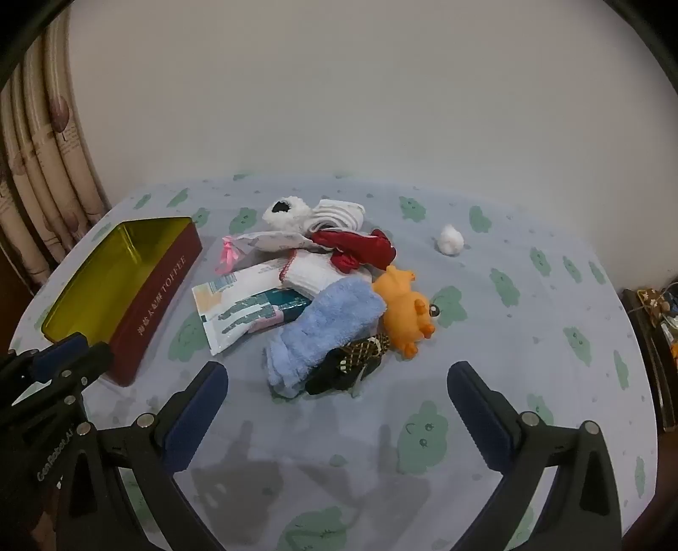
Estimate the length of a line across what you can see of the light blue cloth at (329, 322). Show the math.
Actual size ≈ 11.6 cm
Edge pixels: (268, 379), (371, 285)
Size in pixels = √((371 − 268)² + (379 − 285)²) = 139 px
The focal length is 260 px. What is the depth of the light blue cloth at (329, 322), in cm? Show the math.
Distance from the camera = focal length × actual size / size in pixels = 260 × 11.6 / 139 = 21.7 cm
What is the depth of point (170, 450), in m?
0.055
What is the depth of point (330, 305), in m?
0.222
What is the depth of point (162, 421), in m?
0.061
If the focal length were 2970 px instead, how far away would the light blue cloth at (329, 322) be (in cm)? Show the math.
Distance from the camera = focal length × actual size / size in pixels = 2970 × 11.6 / 139 = 247.9 cm
